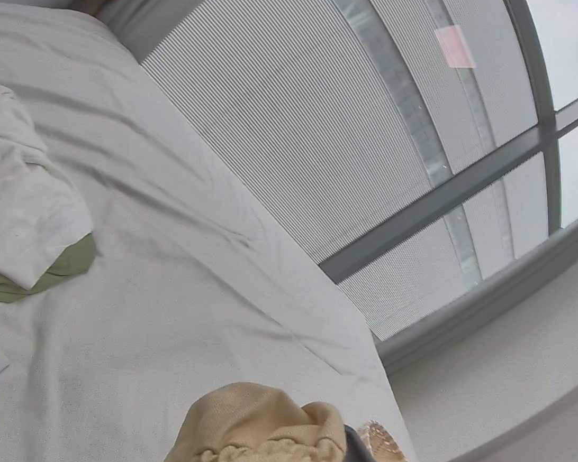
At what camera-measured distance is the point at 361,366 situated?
0.93 metres

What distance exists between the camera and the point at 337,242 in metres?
1.50

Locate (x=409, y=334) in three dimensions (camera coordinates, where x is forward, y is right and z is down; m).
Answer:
(1.641, 0.810, 0.683)

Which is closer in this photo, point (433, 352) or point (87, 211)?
point (87, 211)

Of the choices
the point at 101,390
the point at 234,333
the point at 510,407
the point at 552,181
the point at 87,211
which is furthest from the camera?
the point at 552,181

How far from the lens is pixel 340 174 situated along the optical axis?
4.336 ft

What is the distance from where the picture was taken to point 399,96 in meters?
1.18

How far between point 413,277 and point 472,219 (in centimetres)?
49.9

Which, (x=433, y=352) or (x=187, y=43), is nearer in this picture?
(x=187, y=43)

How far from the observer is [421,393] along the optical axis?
1602mm

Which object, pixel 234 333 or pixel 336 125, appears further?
pixel 336 125

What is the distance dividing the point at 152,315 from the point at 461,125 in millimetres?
1563

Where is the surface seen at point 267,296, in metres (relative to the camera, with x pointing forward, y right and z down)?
(0.658, -0.054, 0.159)

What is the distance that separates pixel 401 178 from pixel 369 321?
0.90m

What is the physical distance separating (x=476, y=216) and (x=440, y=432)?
1447 millimetres

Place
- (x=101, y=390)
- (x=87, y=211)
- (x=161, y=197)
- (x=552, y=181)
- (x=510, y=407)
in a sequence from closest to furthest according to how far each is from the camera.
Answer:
1. (x=101, y=390)
2. (x=87, y=211)
3. (x=161, y=197)
4. (x=510, y=407)
5. (x=552, y=181)

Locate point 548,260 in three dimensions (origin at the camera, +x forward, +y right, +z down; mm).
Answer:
(1441, 1830, 129)

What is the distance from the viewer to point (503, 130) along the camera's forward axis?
128.0cm

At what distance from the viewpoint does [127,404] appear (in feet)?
0.75

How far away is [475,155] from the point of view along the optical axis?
52.70 inches

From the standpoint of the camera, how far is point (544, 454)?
1.11 metres

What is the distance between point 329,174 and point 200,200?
0.78 meters

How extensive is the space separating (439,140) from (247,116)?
3.084 ft
